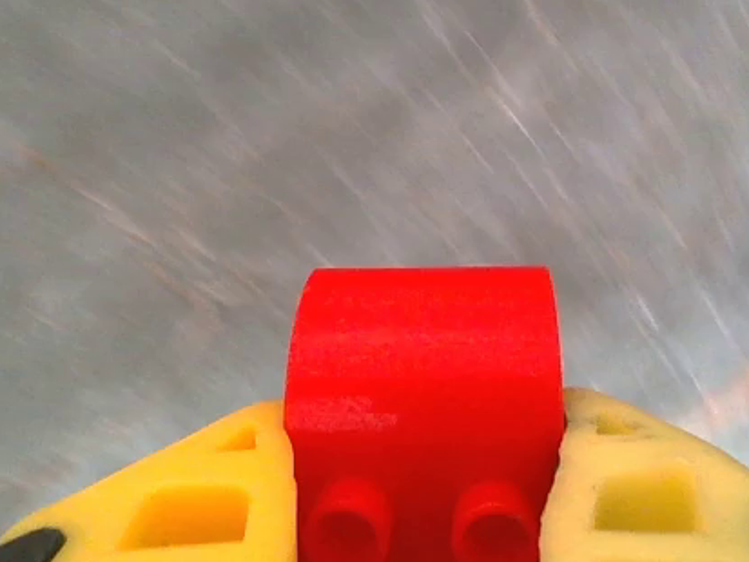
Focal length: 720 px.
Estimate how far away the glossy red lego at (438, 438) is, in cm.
7.8
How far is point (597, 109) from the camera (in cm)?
16.8
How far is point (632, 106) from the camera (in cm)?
16.7
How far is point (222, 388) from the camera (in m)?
0.174
